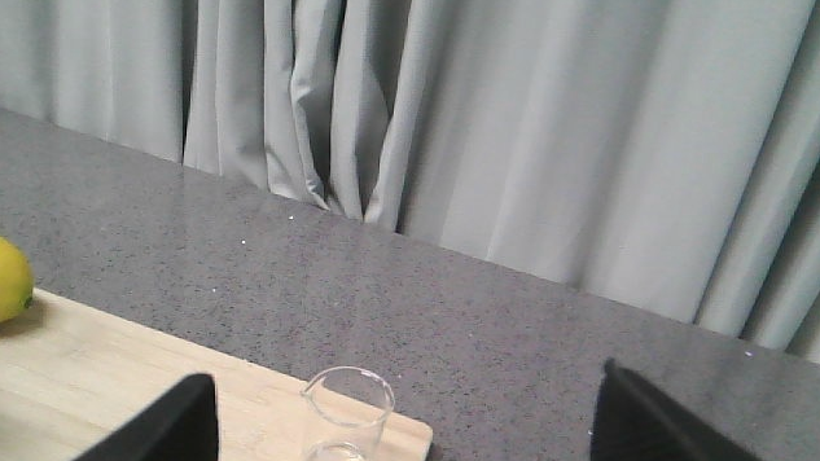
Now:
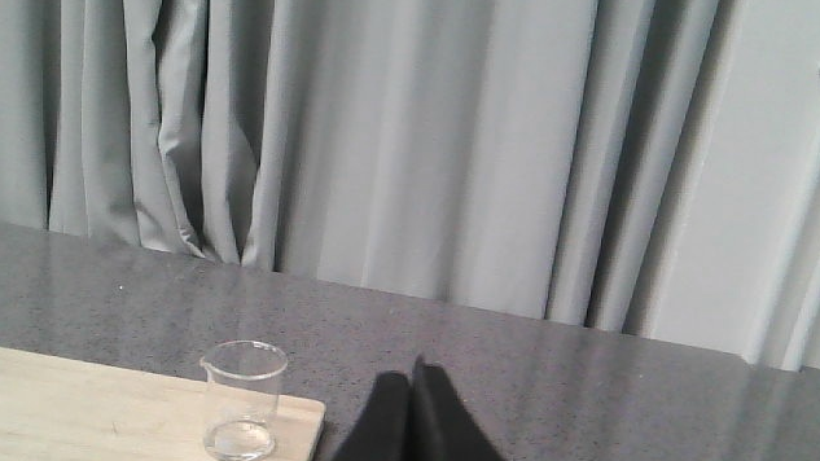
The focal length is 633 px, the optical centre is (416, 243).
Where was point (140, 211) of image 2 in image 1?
[269, 155]
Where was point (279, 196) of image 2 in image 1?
[408, 153]
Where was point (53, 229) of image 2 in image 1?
[187, 164]
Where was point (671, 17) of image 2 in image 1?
out of view
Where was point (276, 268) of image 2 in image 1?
[398, 229]
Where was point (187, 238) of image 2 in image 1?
[312, 189]
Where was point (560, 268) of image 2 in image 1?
[722, 270]
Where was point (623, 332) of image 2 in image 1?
[788, 351]
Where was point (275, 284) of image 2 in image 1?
[396, 249]
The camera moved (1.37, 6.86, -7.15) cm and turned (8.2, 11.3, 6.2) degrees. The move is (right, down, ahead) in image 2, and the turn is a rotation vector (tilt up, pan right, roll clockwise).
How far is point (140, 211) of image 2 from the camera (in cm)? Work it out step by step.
Same point in image 1: (269, 155)
Lens distortion: small
Without the rotation = (269, 155) rotated by (-8.2, -11.3, -6.2) degrees = (127, 268)
Disparity in y = 268 - 211 = 57 px
Pixels from centre = 268 - 243 = 25 px
Depth = (focal length * move down - pixels from centre * move ahead) / disparity = (633 * 6.86 - 25 * (-7.15)) / 57 = (4342.38 - (-178.75)) / 57 = 4521.13 / 57 = 79.3 cm
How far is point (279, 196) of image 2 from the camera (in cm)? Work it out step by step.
Same point in image 1: (408, 153)
Lens distortion: small
Without the rotation = (408, 153) rotated by (-8.2, -11.3, -6.2) degrees = (277, 252)
Disparity in y = 252 - 196 = 56 px
Pixels from centre = 252 - 243 = 9 px
Depth = (focal length * move down - pixels from centre * move ahead) / disparity = (633 * 6.86 - 9 * (-7.15)) / 56 = (4342.38 - (-64.35)) / 56 = 4406.73 / 56 = 78.7 cm
